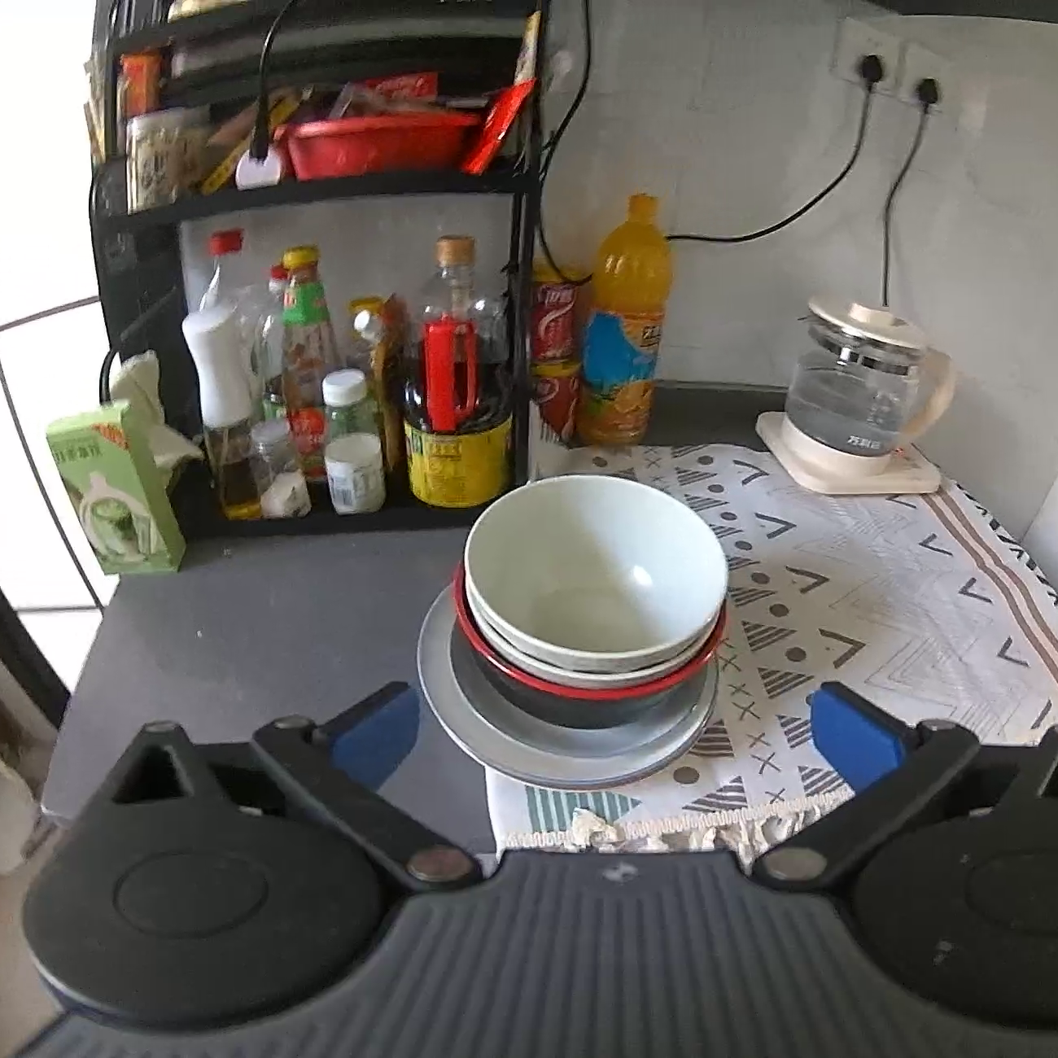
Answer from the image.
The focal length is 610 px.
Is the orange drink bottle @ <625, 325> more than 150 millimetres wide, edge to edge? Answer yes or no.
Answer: No.
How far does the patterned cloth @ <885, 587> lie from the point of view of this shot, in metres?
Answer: About 0.557 metres.
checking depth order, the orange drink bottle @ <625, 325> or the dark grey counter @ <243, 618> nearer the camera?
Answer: The dark grey counter.
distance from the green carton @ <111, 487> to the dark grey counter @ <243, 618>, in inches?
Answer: About 6.7 inches.
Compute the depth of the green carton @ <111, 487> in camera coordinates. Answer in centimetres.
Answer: About 38.4 centimetres.
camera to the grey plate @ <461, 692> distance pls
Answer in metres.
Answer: About 0.360 metres.
